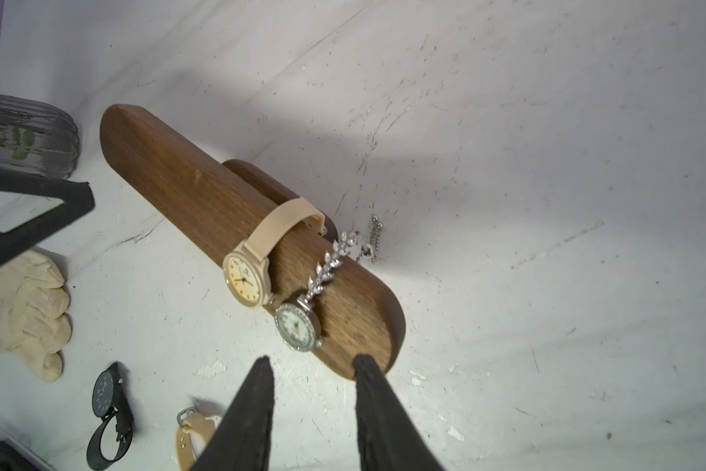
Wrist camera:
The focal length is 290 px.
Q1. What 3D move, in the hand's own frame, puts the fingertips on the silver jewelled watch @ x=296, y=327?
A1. 0.3 inches to the left / 1.3 inches down / 1.8 inches forward

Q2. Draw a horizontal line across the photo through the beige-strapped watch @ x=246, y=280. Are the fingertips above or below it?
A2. below

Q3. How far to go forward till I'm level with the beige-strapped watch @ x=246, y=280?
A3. approximately 2.5 inches

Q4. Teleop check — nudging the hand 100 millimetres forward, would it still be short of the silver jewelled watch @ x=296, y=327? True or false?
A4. false

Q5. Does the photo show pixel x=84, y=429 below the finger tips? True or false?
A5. true

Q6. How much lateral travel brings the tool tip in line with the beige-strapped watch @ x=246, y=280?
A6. 1.4 inches to the left

